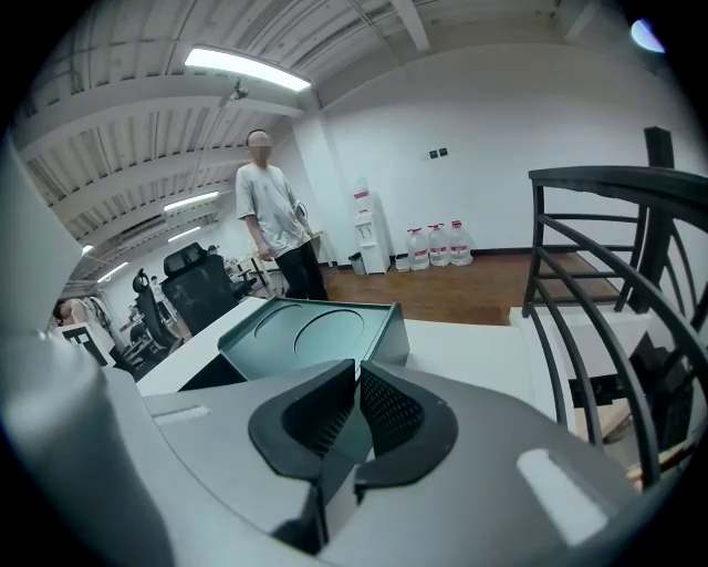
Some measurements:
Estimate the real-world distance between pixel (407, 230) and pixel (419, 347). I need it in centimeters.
207.1 cm

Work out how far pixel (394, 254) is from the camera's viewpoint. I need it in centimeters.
240.2 cm

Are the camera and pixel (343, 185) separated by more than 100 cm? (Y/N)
Y

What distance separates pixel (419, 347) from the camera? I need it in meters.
0.199 m

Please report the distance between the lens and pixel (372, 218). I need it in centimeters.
198.5 cm

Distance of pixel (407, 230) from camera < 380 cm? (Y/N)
Y

